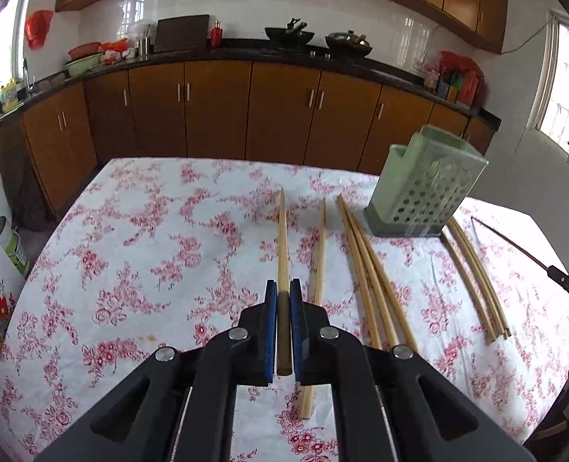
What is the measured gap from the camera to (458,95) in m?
1.310

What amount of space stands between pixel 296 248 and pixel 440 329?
18.4cm

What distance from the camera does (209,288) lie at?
0.671 ft

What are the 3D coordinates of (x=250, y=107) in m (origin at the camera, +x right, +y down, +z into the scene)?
(-0.189, -0.690, 1.198)

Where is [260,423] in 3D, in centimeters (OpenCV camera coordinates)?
(-1.7, 13.8, 12.8)

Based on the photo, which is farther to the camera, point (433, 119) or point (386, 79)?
point (433, 119)

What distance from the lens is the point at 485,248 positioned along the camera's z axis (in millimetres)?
311

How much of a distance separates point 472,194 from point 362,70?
1447 mm

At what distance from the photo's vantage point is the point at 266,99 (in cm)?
117.0

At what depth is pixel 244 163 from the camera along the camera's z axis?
0.361 metres

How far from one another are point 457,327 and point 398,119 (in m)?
1.432

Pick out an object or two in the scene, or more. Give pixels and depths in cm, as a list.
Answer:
- pale green perforated utensil holder (425, 186): 23.5 cm

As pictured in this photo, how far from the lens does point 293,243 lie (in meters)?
0.260

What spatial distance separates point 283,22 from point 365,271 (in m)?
1.799

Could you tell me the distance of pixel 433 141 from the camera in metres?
0.190

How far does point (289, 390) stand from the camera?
0.150 metres

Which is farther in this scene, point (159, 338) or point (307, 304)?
point (159, 338)

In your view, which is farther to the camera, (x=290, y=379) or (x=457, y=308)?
(x=457, y=308)
